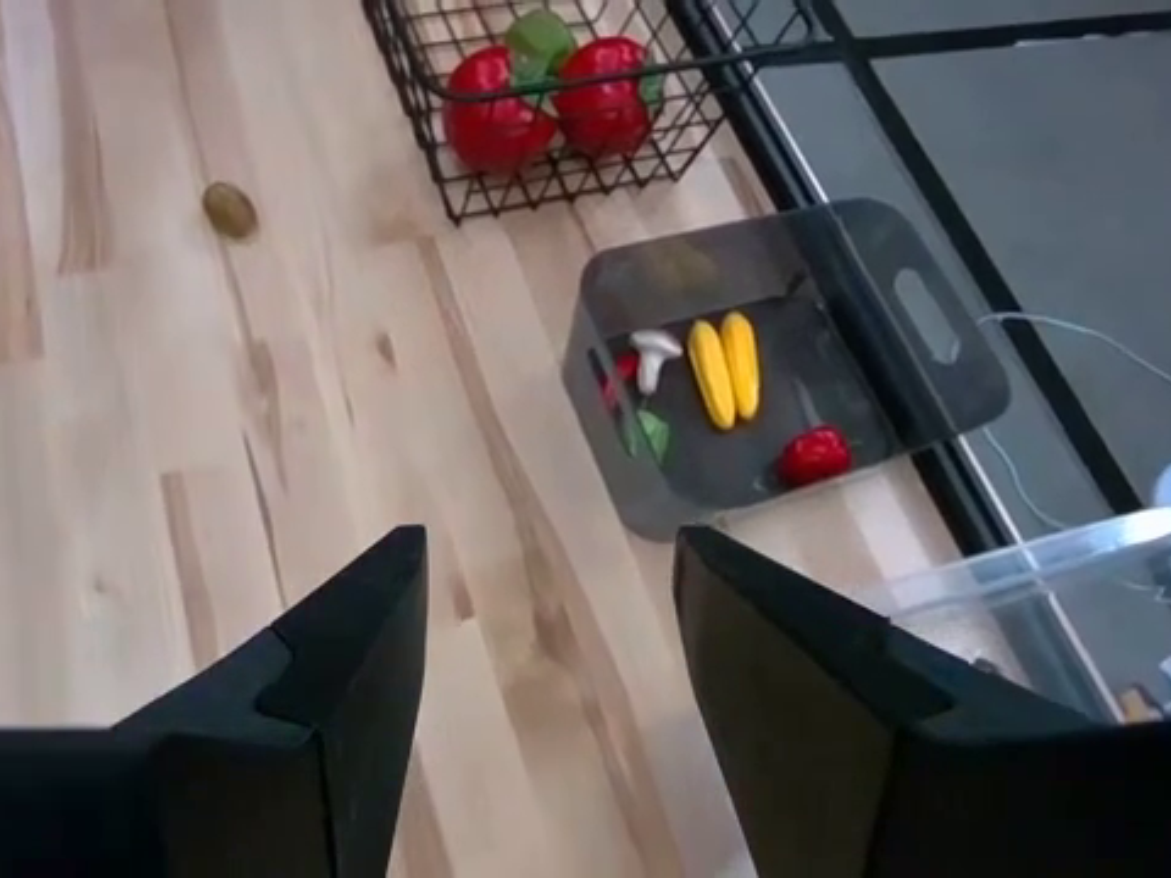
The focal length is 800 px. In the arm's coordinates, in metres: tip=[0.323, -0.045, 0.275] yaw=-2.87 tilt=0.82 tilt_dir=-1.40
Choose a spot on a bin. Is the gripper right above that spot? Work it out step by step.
Bin: at (781, 367)
Going straight down, the gripper lands at: (451, 744)
Gap right in the picture ≈ 0.189 m
Gap up in the picture ≈ 0.211 m
Picture right, in the arm's axes = (cos(yaw), sin(yaw)) = (cos(-2.87), sin(-2.87)) = (-0.963, -0.268)
Picture up, in the arm's axes = (-sin(yaw), cos(yaw)) = (0.268, -0.963)
Move = gap right · picture right + gap up · picture up = 0.189 · (-0.963, -0.268) + 0.211 · (0.268, -0.963) = (-0.125, -0.254) m
Goal = tip + move = (0.323, -0.045) + (-0.125, -0.254) = (0.198, -0.299) m
Length of the move = √((-0.125)² + (-0.254)²) = 0.283 m
Lined up (within 0.02 m)? 0.283 ≥ 0.02, so no
